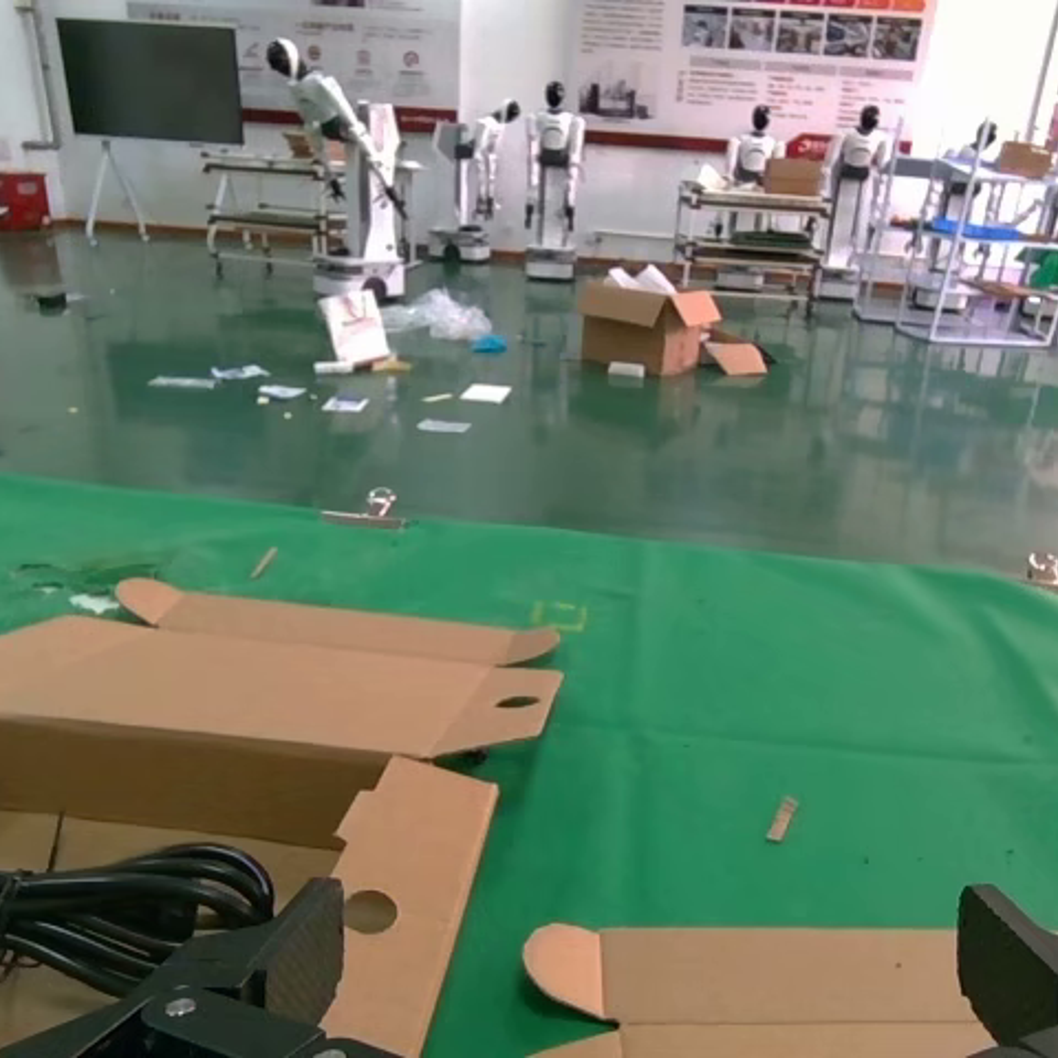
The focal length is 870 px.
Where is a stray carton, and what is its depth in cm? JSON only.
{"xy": [646, 329], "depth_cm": 405.6}
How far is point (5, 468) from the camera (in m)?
2.698
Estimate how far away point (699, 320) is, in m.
4.070
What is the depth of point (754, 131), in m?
5.579
